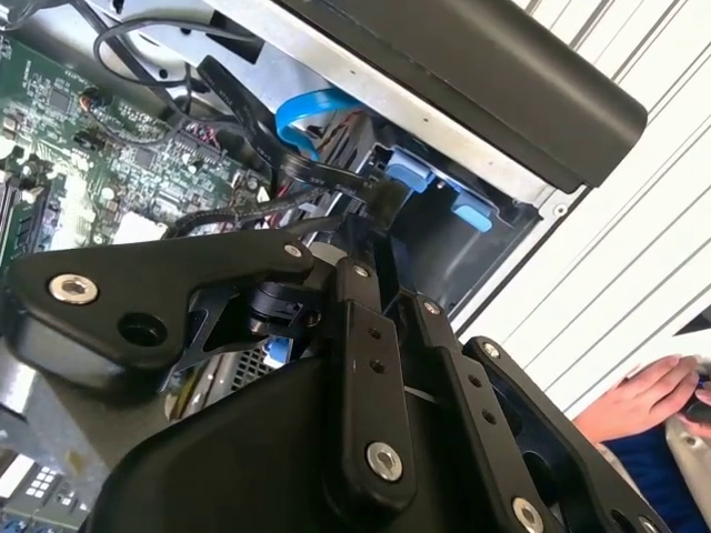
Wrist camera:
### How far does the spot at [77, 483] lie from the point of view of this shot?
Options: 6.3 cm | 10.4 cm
6.3 cm

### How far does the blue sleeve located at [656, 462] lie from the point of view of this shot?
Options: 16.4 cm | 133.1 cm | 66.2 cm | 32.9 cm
66.2 cm

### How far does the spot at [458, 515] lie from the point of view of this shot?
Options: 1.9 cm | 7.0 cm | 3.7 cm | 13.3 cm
7.0 cm

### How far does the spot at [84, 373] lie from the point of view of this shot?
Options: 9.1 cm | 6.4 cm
6.4 cm

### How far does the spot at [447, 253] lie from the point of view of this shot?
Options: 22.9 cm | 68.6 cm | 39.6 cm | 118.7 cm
22.9 cm

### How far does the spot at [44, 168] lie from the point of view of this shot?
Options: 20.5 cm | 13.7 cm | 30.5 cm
30.5 cm

